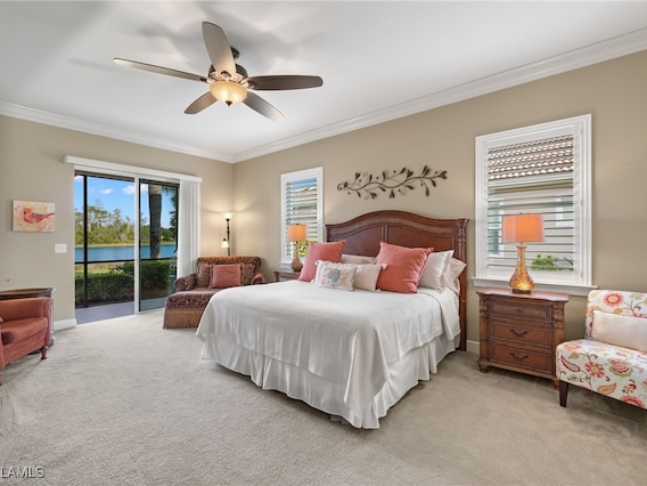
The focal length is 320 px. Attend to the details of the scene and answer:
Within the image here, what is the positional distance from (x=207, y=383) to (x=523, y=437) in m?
2.41

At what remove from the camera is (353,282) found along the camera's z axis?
3.37 meters

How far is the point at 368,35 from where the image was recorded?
2.62m

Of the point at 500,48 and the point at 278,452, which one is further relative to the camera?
the point at 500,48

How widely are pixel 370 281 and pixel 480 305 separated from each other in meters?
1.04

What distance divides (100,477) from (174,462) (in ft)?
1.16

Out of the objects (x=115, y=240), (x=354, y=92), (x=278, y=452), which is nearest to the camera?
(x=278, y=452)

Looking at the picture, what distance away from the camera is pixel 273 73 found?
10.5ft

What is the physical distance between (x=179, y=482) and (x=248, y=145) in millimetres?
5075

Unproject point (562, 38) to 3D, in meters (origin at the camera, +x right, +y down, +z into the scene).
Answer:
(1.99, -1.70, 2.62)

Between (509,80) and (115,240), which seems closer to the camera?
(509,80)

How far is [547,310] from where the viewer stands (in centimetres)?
262

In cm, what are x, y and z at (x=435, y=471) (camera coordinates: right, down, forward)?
(61, 123, 172)

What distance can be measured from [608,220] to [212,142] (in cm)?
543

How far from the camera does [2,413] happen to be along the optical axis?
2345mm

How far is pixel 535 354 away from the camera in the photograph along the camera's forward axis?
2.68m

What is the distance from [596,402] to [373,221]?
276 cm

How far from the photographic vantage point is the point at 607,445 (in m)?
1.89

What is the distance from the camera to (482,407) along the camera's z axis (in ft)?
7.72

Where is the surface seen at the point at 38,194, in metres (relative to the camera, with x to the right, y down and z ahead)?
(-3.77, -0.64, 4.32)

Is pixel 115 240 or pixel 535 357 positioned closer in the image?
pixel 535 357

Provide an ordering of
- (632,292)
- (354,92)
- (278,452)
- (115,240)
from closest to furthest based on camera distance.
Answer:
(278,452) < (632,292) < (354,92) < (115,240)

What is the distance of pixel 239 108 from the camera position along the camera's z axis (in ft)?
13.5
